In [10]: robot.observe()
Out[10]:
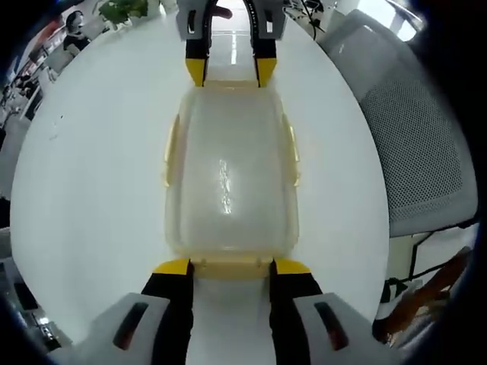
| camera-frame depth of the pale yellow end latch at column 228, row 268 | 4.3 inches |
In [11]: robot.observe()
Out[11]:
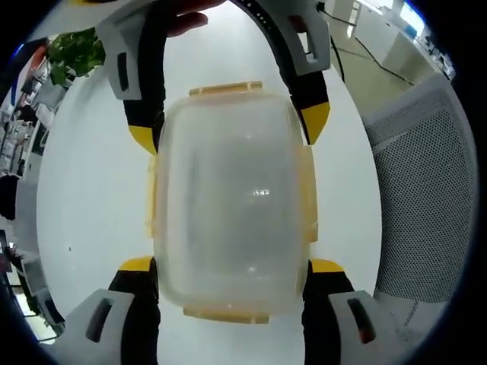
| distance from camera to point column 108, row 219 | 7.6 inches |
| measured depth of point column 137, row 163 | 7.9 inches |
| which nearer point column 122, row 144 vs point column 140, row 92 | point column 140, row 92 |
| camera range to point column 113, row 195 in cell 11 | 7.8 inches |
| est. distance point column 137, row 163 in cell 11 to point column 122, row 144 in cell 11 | 2.5 inches |
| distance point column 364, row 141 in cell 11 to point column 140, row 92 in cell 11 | 9.8 inches |
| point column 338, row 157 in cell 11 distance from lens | 6.6 inches |
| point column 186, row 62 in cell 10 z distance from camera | 4.9 inches |
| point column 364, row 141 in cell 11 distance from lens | 6.6 inches |
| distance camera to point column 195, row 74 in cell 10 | 5.4 inches |
